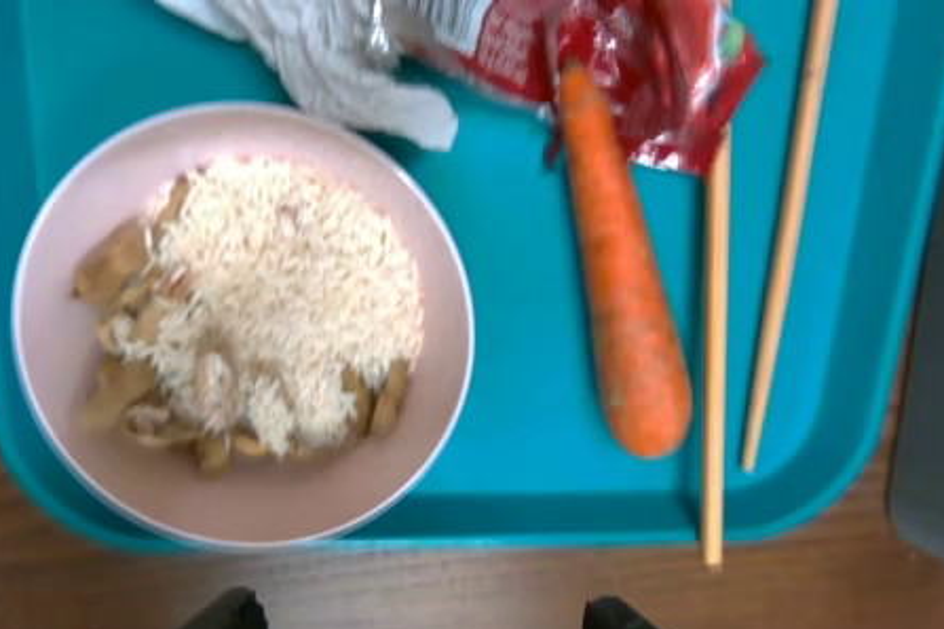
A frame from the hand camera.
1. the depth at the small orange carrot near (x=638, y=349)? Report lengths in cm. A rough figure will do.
roughly 22 centimetres
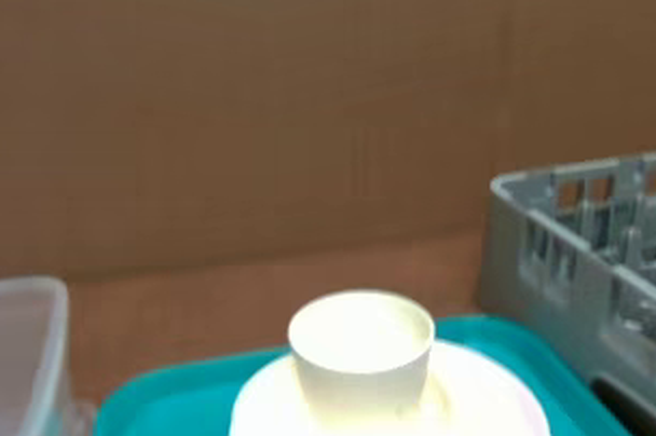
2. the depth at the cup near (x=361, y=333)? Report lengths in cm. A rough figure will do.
roughly 38 centimetres
